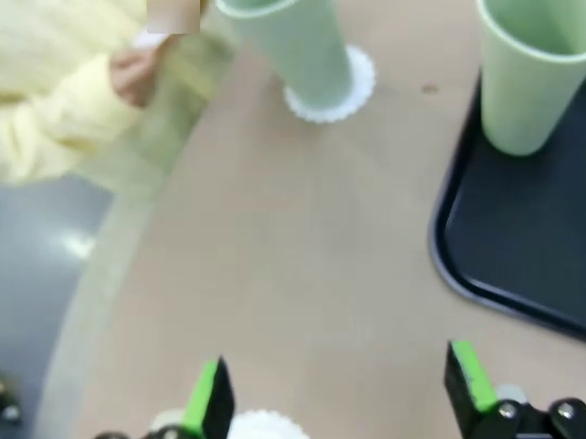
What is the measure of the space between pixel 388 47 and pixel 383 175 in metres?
0.152

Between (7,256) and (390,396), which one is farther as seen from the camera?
(7,256)

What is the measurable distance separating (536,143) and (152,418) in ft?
1.535

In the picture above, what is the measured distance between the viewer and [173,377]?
37.8 cm

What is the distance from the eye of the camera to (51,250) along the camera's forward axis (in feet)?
5.230

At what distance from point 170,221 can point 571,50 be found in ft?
1.380

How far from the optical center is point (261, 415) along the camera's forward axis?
34.0 centimetres

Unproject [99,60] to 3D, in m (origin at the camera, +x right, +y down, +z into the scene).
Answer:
(-0.236, -0.194, 0.413)

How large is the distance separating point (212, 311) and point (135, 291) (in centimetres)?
10.5

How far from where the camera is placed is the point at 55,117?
416 mm

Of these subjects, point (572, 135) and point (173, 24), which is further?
point (173, 24)

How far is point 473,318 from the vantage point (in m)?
0.305

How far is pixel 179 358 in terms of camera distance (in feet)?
1.248

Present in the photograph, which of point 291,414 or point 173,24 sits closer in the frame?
point 291,414

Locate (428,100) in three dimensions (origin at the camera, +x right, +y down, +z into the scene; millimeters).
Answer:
(135, -120, 365)

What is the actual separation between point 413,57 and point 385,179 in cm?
14.4

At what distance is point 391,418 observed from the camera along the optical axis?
0.304 metres

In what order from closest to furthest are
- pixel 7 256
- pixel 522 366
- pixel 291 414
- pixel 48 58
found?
pixel 522 366, pixel 291 414, pixel 48 58, pixel 7 256

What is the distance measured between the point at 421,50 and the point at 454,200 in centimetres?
17.2

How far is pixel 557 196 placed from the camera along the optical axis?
301 mm

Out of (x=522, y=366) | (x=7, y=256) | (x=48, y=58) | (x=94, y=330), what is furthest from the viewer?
(x=7, y=256)

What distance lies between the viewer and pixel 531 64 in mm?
186

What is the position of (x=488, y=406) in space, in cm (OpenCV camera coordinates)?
(5.1, 4.9, 8.6)
